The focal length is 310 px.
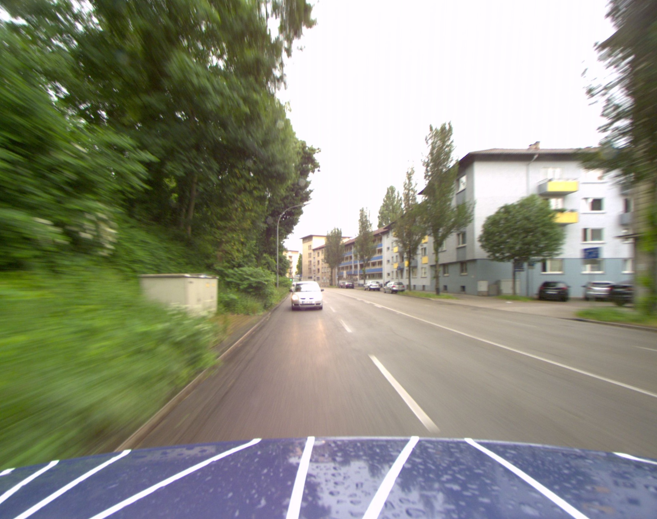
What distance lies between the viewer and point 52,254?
21.4ft

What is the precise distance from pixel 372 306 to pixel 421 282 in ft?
96.5

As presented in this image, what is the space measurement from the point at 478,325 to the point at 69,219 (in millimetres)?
11494

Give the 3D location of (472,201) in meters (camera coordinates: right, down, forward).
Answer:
(11.51, -4.53, 25.81)

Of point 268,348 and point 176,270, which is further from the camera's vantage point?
point 176,270

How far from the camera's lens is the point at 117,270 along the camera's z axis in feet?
32.2

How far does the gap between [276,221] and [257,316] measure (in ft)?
75.8

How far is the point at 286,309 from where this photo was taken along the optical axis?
17677 mm

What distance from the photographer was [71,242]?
22.1ft

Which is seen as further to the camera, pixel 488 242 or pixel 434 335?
pixel 488 242

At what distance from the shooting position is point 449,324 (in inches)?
393

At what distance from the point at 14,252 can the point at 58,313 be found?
1572 millimetres

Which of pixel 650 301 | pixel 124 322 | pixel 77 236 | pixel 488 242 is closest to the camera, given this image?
pixel 124 322

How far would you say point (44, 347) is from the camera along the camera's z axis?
3.60 m

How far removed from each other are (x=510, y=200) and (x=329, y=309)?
22.0 m

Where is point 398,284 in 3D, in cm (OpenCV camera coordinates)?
(845, 312, 3767)

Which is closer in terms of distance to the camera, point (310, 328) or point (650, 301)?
point (310, 328)

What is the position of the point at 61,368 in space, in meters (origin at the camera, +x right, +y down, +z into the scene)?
(-3.06, 1.25, 3.28)

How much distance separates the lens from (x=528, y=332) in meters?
8.67

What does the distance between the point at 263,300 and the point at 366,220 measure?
44.0 meters

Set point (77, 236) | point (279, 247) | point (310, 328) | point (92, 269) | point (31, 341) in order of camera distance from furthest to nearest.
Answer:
point (279, 247), point (310, 328), point (92, 269), point (77, 236), point (31, 341)

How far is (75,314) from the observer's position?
530cm

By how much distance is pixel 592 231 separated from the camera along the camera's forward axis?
31.1 meters
